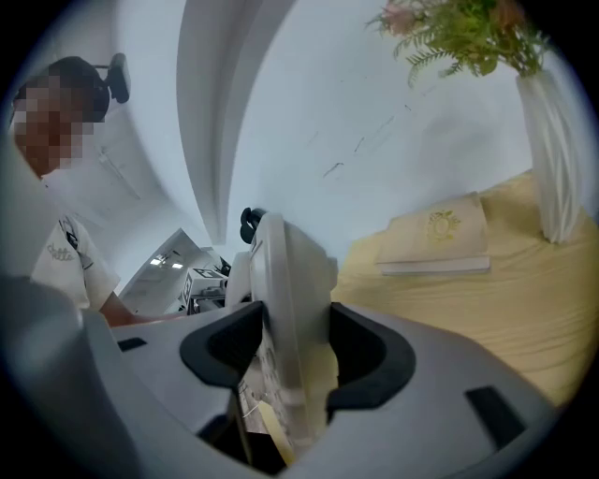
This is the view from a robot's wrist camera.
The range from the camera to the telephone at x=282, y=310 is 74 mm.
Between the spot at pixel x=176, y=272 and the spot at pixel x=405, y=150, the greater distance from the camera belongs to the spot at pixel x=176, y=272.
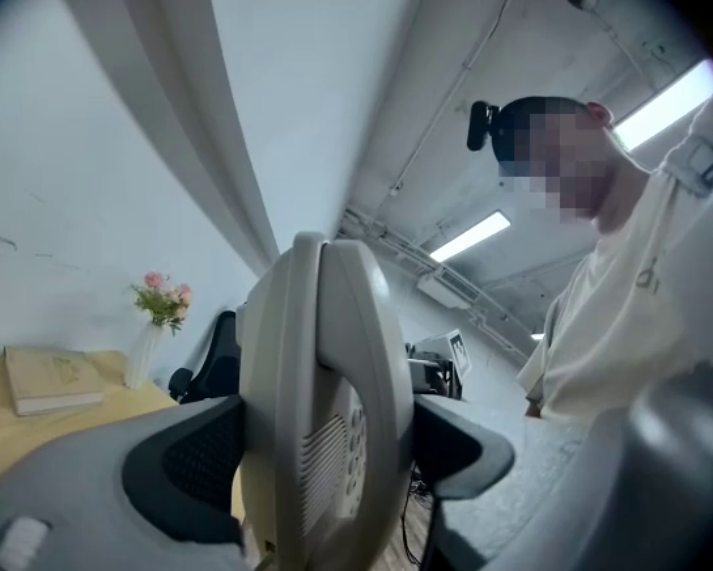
The range from the camera to the spot at pixel x=373, y=417 is 73 mm.
Between the spot at pixel x=450, y=152 and the spot at pixel x=399, y=276, the greater distance from the camera belongs to the spot at pixel x=399, y=276.
